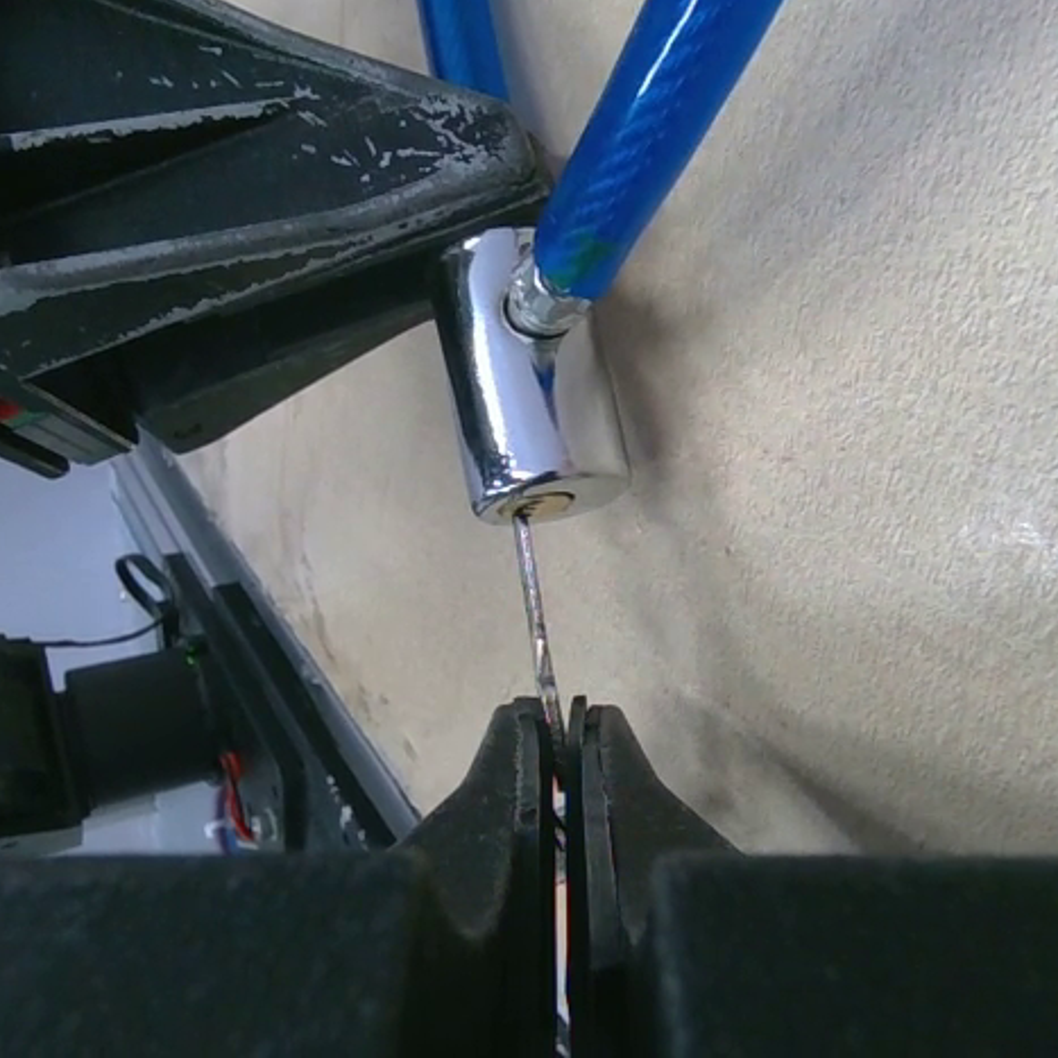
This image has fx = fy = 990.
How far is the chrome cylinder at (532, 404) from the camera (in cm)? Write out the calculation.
True size ≈ 4.3 cm
Endpoints: (496, 229), (556, 517)
Size in pixels = √((556 - 496)² + (517 - 229)²) = 294 px
Distance from the camera = focal length · true size / size in pixels = 990 · 4.3 / 294 = 14.5 cm
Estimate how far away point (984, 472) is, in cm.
10.9
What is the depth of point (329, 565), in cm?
31.5
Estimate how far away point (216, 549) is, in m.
0.459
